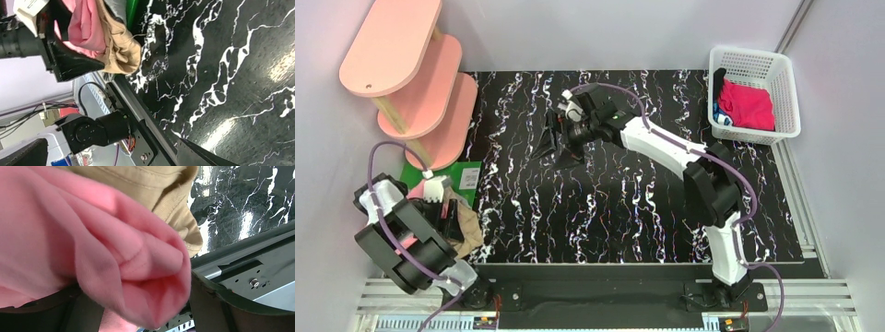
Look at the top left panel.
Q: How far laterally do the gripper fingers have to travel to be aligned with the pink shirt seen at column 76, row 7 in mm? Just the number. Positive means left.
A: 53
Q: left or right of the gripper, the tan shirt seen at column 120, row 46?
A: right
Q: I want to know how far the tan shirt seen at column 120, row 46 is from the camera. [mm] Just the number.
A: 397
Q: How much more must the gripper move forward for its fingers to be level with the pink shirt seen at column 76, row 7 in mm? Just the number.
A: 265
